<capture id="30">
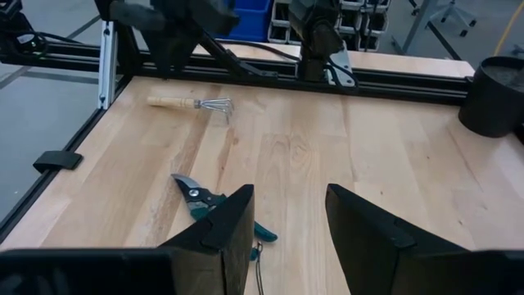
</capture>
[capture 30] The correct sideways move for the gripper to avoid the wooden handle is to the right.
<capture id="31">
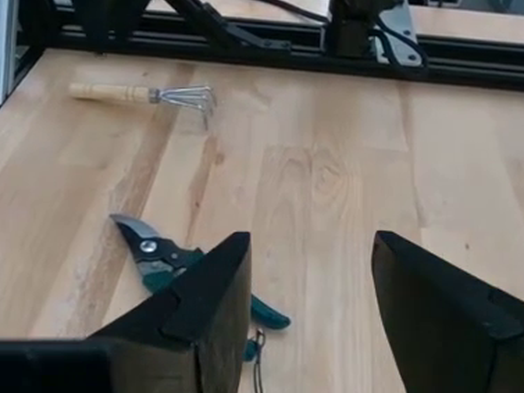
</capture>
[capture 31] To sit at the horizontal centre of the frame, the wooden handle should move right.
